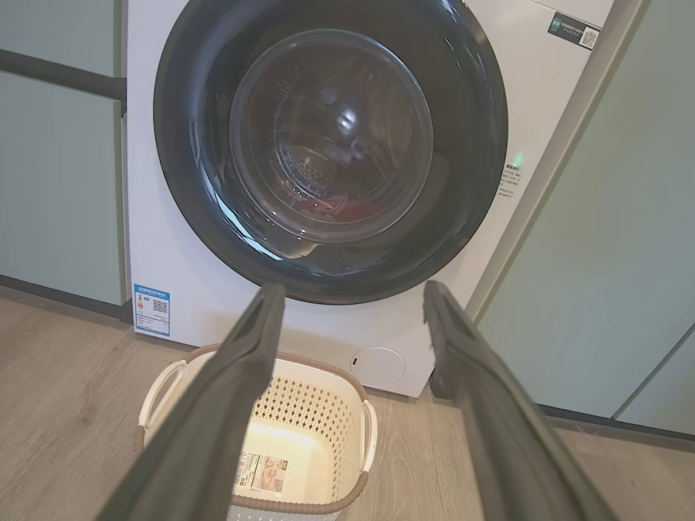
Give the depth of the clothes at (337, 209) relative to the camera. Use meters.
0.569 m.

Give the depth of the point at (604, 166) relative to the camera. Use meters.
0.492 m.

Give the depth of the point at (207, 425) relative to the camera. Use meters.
0.069 m.

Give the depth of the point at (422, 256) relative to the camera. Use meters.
0.539 m.

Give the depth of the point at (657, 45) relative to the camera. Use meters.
0.414 m.

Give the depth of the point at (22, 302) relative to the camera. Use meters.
0.772 m.

